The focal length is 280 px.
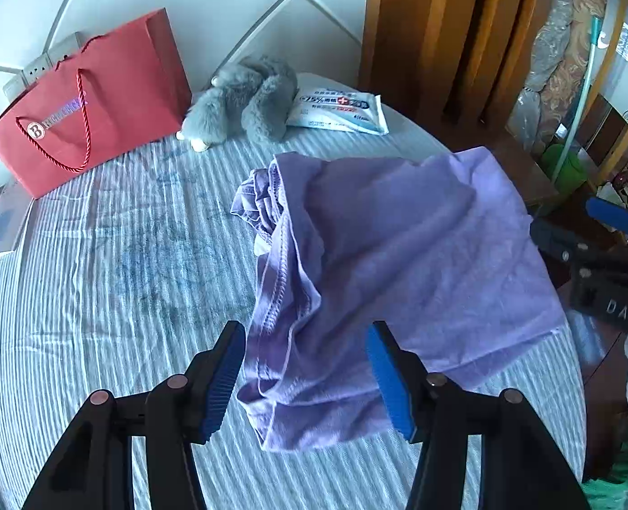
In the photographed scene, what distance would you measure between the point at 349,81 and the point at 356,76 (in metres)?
0.02

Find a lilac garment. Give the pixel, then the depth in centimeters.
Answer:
(389,274), 16.7 centimeters

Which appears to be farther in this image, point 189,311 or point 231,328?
point 189,311

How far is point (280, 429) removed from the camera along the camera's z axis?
0.12 meters

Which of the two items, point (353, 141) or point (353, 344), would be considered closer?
point (353, 344)

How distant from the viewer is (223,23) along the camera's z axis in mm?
385

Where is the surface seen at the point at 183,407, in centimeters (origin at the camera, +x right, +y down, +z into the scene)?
(-3.7, 4.3, 6.4)

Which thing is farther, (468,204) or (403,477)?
(468,204)

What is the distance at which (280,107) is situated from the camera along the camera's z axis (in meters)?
0.26

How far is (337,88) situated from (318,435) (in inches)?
14.75

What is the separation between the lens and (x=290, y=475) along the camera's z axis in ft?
0.47

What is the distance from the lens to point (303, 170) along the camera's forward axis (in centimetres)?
17.9

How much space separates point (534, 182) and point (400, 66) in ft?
1.57

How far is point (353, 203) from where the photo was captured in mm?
182

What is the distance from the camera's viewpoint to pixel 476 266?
6.73 inches

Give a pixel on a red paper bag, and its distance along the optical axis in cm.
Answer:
(95, 101), 18.7 cm

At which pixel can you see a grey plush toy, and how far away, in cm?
(239, 101), 25.4 cm

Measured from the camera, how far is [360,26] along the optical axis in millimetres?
462

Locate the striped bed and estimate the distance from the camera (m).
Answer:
(103, 310), 0.194 m

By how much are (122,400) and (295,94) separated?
1.026 feet

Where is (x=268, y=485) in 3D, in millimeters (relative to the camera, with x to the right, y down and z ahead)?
(-29, 156, 139)
